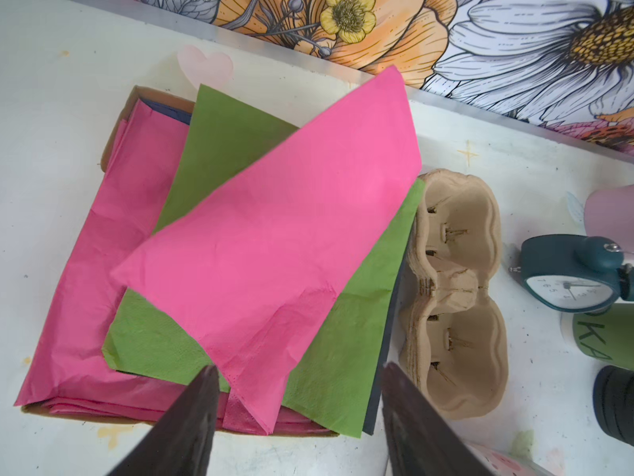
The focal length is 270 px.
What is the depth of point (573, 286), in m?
0.307
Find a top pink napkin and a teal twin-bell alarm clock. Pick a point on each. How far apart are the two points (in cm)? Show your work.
Top pink napkin: at (288, 214), depth ≈ 16.3 cm
Teal twin-bell alarm clock: at (573, 271), depth ≈ 29.1 cm
Offset across the image ≈ 31.0 cm
Depth offset = 29.1 - 16.3 = 12.8 cm
Distance = √(offset across the image² + depth offset²) = √(31.0² + 12.8²) = 33.5 cm
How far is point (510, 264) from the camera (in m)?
0.354
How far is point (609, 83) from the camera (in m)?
0.336
